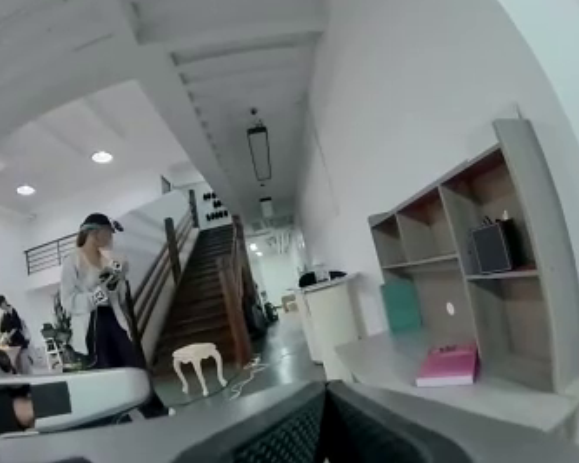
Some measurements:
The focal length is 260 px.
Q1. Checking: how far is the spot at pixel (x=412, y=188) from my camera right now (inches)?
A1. Approx. 40.2 inches.

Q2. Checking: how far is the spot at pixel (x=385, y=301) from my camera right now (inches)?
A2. Approx. 45.6 inches.

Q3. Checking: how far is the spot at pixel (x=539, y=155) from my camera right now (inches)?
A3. Approx. 16.2 inches.

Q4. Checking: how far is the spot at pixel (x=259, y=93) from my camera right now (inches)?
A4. Approx. 94.7 inches.

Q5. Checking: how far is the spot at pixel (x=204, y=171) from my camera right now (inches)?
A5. Approx. 133.2 inches.

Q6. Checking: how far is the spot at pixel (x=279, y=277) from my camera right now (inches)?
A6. Approx. 161.0 inches.

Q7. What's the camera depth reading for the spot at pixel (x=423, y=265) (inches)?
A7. Approx. 41.2 inches.

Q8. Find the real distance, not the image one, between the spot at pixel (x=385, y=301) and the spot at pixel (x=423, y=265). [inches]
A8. Approx. 10.1 inches.

